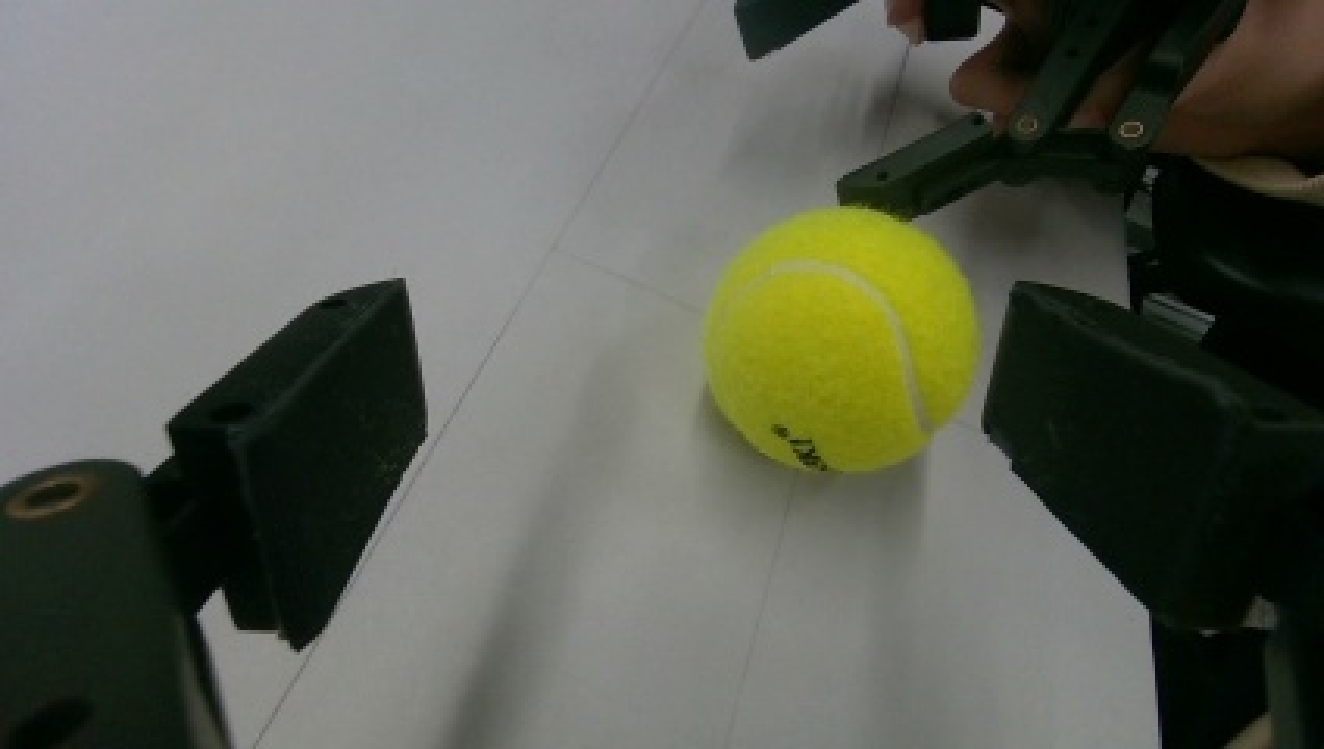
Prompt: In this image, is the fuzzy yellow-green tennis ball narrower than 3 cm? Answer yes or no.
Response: No.

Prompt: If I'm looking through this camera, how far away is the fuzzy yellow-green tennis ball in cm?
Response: 14.3 cm.

